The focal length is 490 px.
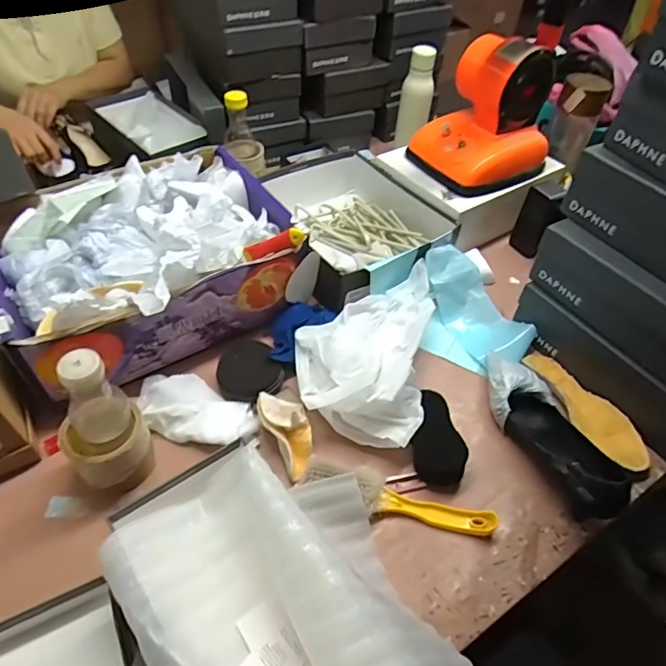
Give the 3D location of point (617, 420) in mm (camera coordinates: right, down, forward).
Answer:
(385, 118, 658)

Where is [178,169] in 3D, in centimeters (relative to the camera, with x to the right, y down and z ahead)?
(-25.3, -26.7, 79.6)

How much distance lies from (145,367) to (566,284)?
1.973ft

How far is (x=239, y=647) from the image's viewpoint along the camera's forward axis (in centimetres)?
44.5

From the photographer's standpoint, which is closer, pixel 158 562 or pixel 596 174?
pixel 158 562

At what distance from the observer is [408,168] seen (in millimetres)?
901

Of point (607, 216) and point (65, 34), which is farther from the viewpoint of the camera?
point (65, 34)

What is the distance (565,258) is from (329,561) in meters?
0.497

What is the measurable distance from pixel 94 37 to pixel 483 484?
1219 millimetres

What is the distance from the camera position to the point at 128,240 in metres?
0.703

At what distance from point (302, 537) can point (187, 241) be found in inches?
14.24

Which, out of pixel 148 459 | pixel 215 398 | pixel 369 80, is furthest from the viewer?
pixel 369 80

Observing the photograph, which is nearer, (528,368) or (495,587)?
(495,587)

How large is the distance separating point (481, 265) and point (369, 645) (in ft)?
2.070

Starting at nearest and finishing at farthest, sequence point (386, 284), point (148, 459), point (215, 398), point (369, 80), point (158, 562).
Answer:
point (158, 562), point (148, 459), point (215, 398), point (386, 284), point (369, 80)

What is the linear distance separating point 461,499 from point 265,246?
41.9cm

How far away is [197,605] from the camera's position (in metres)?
0.457

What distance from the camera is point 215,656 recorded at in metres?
0.420

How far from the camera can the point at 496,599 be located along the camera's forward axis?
52.7 cm

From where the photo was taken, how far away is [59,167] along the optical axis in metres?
0.960

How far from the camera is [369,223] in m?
0.929

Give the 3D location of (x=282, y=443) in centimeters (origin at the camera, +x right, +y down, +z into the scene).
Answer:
(-6.2, 13.7, 60.3)

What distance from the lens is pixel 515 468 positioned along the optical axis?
623mm
